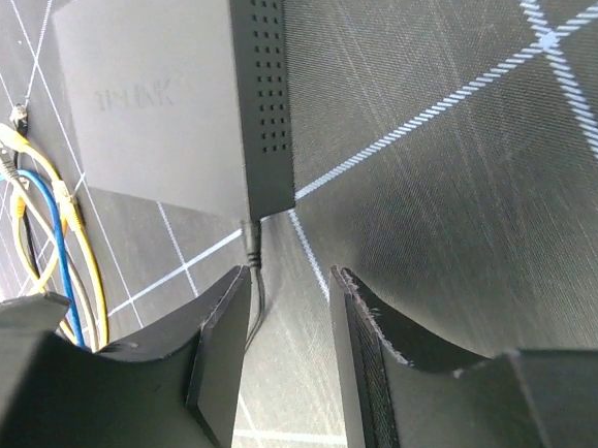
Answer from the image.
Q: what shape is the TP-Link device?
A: flat rectangular box
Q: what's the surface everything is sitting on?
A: dark mat with white grid lines
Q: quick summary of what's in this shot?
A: A gripper's two dark fingers are over a gridded dark mat, near a TP-Link box with a cable plugged in and a bundle of yellow, blue and pale cables at the left.
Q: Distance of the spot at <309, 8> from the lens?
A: Maybe 14.0 cm.
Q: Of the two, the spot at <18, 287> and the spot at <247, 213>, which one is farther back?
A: The spot at <18, 287> is more distant.
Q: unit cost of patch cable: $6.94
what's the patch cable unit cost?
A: $6.94
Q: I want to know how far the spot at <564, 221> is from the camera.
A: That's 10.4 cm.
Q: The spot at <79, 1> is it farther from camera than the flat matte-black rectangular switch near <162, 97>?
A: Yes.
